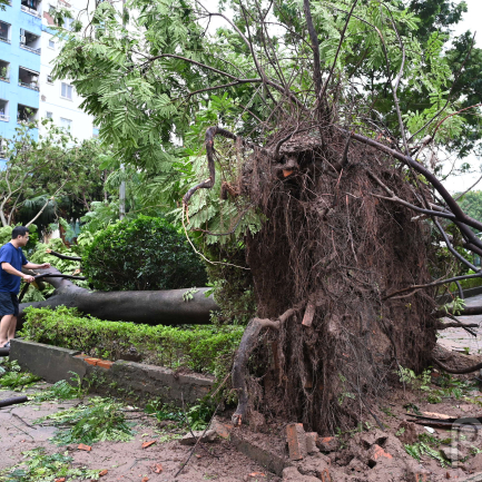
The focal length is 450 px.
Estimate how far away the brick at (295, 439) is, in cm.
304.3
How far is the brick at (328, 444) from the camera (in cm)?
318.8
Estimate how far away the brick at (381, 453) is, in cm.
299.0
